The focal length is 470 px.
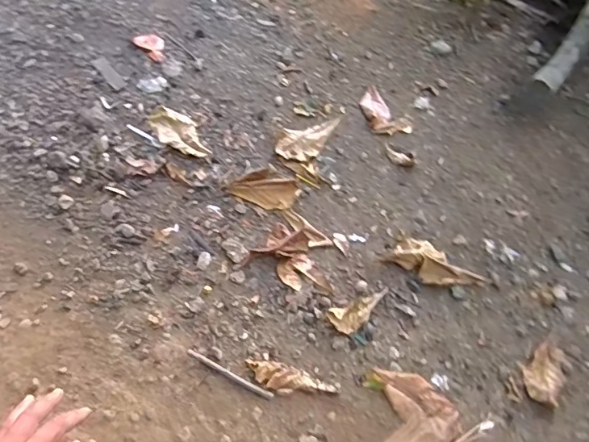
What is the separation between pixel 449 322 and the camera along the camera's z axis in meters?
1.29

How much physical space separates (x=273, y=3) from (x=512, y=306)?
61.70 inches

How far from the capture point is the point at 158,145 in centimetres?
150.3

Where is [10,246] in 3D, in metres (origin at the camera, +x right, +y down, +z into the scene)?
(-0.809, 0.072, 1.339)

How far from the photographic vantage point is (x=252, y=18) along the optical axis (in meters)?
1.98

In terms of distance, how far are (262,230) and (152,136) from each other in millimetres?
488

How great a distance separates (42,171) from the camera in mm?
1455

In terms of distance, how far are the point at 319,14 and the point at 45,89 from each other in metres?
1.15

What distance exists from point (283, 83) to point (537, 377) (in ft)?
4.09

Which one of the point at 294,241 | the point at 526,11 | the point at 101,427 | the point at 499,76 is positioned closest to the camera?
the point at 101,427

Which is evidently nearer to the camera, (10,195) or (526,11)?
(10,195)

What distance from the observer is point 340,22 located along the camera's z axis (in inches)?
79.56

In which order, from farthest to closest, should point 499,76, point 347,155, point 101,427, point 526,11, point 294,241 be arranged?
point 526,11
point 499,76
point 347,155
point 294,241
point 101,427

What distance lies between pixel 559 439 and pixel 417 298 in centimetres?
47.0

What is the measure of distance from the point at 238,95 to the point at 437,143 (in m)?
0.72

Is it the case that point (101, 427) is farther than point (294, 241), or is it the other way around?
point (294, 241)

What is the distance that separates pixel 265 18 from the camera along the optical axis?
6.549 ft

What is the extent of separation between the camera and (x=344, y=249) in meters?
1.40

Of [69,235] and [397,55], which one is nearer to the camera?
[69,235]

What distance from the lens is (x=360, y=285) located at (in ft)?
4.37

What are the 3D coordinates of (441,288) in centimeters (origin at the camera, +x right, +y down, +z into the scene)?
(41.9, 19.2, 133.8)

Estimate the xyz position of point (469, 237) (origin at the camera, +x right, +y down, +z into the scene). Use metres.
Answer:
(0.537, 0.051, 1.441)

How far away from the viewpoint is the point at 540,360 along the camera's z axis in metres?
1.25
